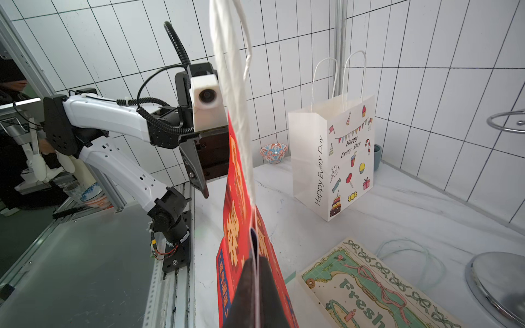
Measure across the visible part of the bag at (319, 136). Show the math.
Physical size ≈ 23.0 cm
Opposite edges: (290, 138), (373, 134)
Size in pixels = √((373 − 290)² + (138 − 134)²) = 83 px
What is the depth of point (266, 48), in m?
0.676
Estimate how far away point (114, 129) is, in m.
0.368
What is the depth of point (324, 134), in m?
0.412
